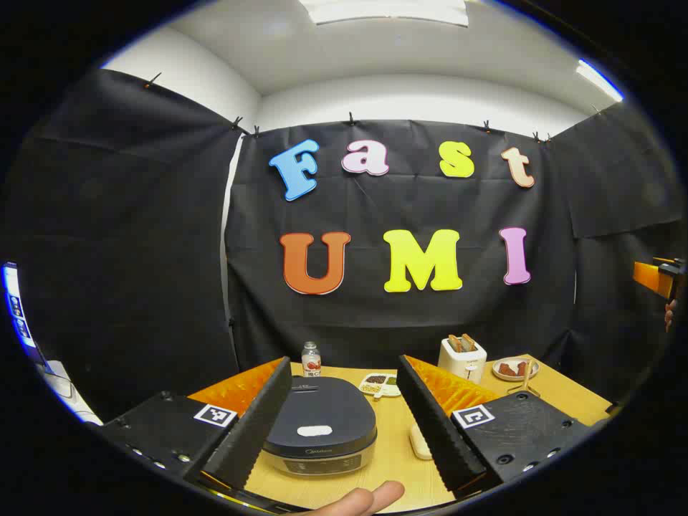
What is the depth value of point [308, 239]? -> Roughly 101.7cm.
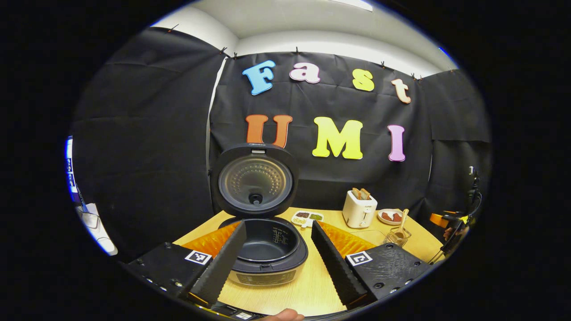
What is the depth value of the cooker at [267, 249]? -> Roughly 37.5cm.
